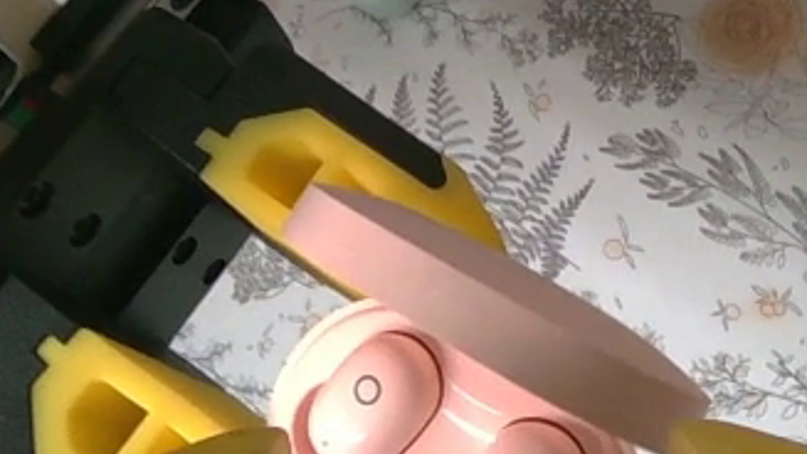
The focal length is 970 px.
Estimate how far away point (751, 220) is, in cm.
36.4
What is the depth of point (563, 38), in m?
0.427
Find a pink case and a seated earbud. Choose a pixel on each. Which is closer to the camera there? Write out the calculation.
Pink case: pixel (519, 346), depth ≈ 10.5 cm
Seated earbud: pixel (376, 403), depth ≈ 13.5 cm
Depths: 10.5 < 13.5
Closer: pink case
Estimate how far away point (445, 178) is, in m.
0.158
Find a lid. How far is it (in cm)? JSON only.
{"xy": [465, 292], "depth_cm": 10.8}
